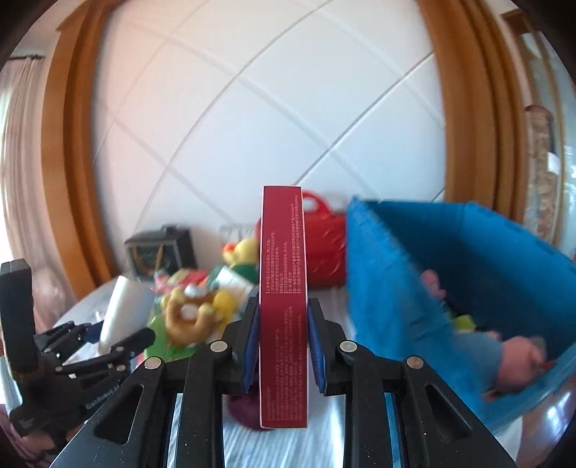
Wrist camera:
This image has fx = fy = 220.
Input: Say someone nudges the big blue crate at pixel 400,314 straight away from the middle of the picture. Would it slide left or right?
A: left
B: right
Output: B
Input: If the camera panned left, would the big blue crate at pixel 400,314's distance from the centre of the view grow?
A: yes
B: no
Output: A
